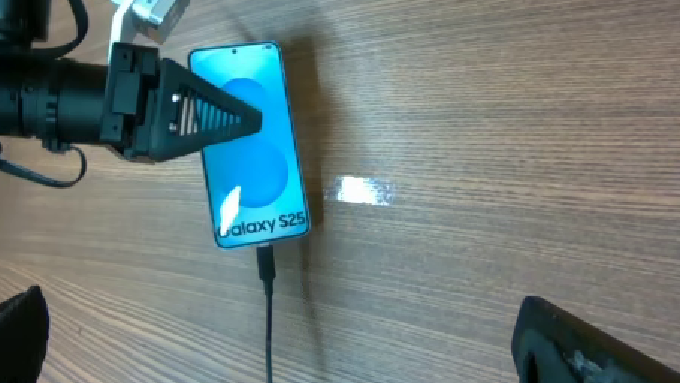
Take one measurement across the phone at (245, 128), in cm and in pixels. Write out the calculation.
Physical size ≈ 13.9 cm
Edge pixels: (231, 45), (264, 241)
Size in the image = √((264 - 231)² + (241 - 45)²) = 199 px
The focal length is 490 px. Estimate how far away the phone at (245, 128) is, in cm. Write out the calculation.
Distance from the camera = focal length × physical size / size in the image = 490 × 13.9 / 199 = 34.2 cm
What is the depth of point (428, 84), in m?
0.322
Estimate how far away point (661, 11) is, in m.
0.253
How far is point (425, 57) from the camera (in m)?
0.325
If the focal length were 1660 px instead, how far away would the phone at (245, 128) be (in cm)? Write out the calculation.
Distance from the camera = focal length × physical size / size in the image = 1660 × 13.9 / 199 = 115.9 cm
